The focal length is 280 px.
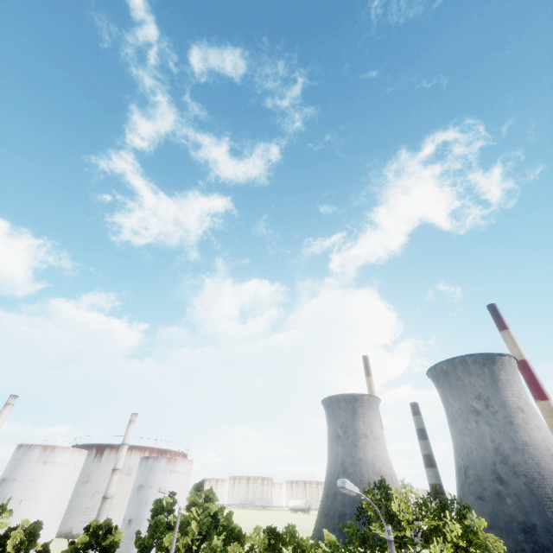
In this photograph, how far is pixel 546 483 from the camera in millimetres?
58938

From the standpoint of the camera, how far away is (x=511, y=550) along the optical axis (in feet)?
178

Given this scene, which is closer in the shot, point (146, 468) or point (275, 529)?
point (275, 529)

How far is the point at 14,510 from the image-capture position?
161ft

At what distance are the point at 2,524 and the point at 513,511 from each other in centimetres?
8817

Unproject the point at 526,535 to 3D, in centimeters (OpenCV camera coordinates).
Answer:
(4925, 5095, 5444)

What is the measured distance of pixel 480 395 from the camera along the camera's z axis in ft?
245

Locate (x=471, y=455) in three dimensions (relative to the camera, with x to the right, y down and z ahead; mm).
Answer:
(49196, 45269, 69812)

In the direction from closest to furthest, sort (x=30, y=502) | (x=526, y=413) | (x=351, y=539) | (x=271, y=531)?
1. (x=351, y=539)
2. (x=271, y=531)
3. (x=30, y=502)
4. (x=526, y=413)

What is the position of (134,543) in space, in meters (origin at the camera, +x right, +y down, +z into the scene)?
(-18.10, 33.95, 35.22)

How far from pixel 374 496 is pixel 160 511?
118 feet

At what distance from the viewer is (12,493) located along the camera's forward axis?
50312 millimetres

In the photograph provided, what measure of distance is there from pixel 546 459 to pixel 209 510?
77224 millimetres

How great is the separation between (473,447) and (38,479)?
97.1 m

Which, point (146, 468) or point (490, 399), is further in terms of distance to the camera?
point (490, 399)

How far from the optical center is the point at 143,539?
35844 mm

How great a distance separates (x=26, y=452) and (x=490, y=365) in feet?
367

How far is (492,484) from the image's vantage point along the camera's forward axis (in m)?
63.2

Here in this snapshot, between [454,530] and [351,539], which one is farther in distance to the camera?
[351,539]

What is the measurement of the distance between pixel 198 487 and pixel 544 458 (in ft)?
256

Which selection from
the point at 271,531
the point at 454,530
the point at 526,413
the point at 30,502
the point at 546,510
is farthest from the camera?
the point at 526,413

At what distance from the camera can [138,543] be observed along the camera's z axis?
3553 cm

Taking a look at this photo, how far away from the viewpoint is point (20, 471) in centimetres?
5241
